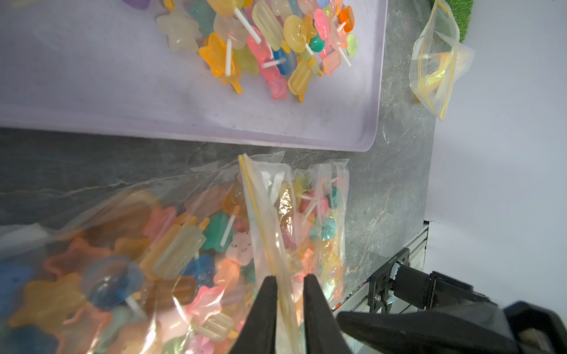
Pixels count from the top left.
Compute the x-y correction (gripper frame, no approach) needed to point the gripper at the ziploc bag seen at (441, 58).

right 267 millimetres, then up 101 millimetres

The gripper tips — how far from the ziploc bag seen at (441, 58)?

431 millimetres

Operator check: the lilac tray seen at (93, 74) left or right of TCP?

left

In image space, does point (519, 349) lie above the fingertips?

no

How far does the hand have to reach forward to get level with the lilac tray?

38 millimetres

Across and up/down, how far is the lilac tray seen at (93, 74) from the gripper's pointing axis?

left 87 millimetres, then up 85 millimetres

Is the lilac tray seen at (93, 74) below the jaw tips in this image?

no

